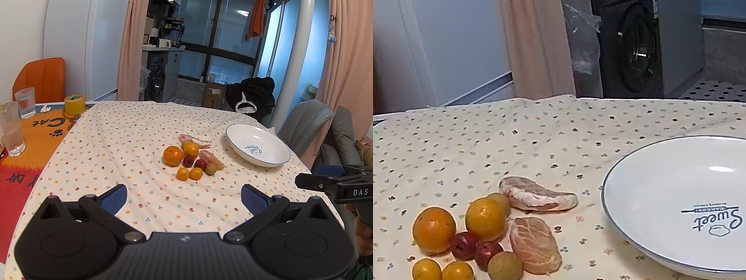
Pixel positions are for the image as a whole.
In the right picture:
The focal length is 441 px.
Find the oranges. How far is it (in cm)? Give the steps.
Pixel: (433, 228)
Edge pixels: (413, 224), (454, 237)
Apparent size = sqrt((454 - 413)^2 + (237 - 224)^2) = 43 px
True size ≈ 4.0 cm
Depth = focal length * true size / apparent size = 441 * 4.0 / 43 = 41.0 cm
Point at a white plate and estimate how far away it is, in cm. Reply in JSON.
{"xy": [625, 192], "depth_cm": 39.1}
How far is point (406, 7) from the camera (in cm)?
107.7
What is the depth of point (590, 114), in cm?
60.6
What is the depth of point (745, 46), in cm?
235.8
